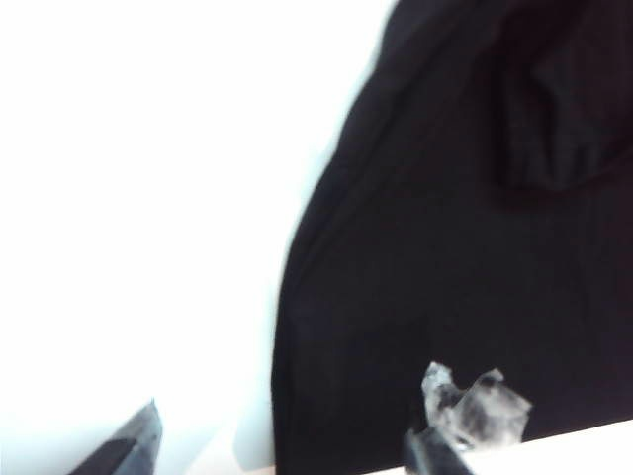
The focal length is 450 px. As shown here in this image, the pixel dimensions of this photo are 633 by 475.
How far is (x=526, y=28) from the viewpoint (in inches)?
6.50

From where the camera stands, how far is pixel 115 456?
3.10 inches

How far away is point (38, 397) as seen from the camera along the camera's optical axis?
111 millimetres

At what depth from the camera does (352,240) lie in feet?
0.479

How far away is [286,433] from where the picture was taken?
140mm

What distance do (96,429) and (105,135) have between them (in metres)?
0.076

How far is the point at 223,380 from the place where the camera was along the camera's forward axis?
0.130m

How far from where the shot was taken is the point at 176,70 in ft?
0.398

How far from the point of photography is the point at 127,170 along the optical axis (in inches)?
4.62

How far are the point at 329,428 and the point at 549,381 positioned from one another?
9.8cm

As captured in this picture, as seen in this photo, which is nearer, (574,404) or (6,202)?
(6,202)

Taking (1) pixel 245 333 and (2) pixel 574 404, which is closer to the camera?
(1) pixel 245 333

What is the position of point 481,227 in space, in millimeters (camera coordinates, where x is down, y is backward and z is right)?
(-4, -167, 58)

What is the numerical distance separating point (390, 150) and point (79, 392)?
0.374 feet

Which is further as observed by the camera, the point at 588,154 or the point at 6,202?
the point at 588,154

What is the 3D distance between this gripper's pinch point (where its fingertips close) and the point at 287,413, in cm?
4.7

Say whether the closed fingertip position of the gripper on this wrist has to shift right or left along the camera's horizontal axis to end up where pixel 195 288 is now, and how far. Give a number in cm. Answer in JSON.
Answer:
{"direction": "left", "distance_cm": 2.7}

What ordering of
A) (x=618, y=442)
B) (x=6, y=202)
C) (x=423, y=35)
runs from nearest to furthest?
(x=6, y=202) → (x=423, y=35) → (x=618, y=442)

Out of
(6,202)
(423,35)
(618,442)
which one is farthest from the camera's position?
(618,442)

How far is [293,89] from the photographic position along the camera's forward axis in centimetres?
13.5

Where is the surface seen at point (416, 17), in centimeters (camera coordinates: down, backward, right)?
(-7.4, -15.1, 3.1)

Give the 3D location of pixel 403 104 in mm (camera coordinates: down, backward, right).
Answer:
(-45, -151, 26)

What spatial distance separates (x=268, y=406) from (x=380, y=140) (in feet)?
0.300

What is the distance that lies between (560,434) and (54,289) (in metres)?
0.196

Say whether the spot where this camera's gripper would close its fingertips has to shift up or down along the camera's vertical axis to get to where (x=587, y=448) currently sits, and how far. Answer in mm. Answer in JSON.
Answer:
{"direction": "down", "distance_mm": 55}

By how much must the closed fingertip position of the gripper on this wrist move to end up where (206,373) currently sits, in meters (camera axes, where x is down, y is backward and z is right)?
(0.000, -0.033, -0.025)
